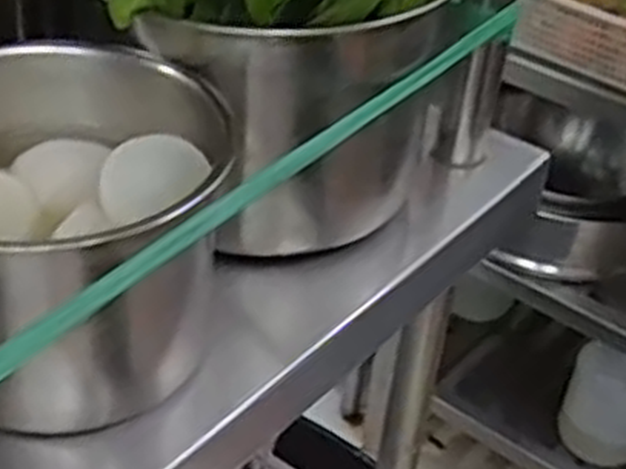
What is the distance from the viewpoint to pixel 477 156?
48.9cm

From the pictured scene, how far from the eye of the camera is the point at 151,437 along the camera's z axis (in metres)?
0.391

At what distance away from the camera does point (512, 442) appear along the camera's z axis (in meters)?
1.730

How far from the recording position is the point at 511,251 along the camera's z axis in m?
1.553

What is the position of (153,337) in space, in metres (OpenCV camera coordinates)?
(-0.058, 0.037, 0.351)

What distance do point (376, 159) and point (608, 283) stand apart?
48.35 inches

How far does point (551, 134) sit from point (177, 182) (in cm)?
152.2

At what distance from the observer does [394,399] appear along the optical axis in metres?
0.610

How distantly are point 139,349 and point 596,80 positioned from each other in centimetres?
109.9

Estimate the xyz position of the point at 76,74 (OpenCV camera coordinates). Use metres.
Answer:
(-0.083, -0.055, 0.347)

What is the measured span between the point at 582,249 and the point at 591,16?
392mm

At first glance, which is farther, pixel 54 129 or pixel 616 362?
pixel 616 362

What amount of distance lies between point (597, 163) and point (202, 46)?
1.495 meters

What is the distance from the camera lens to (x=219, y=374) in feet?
1.331

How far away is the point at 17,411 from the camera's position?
33.1 cm

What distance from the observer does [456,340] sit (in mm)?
1969

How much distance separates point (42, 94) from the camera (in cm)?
35.0

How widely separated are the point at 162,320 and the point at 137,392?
0.031 m

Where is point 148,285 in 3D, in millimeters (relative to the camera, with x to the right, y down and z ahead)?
(-57, 18, 340)
